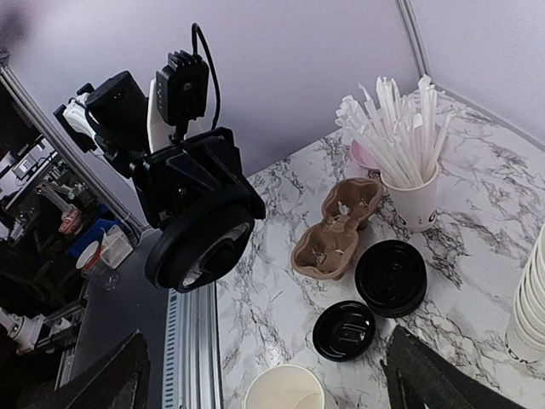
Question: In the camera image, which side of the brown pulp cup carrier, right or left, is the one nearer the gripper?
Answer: left

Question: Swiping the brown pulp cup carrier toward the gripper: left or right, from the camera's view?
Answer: left

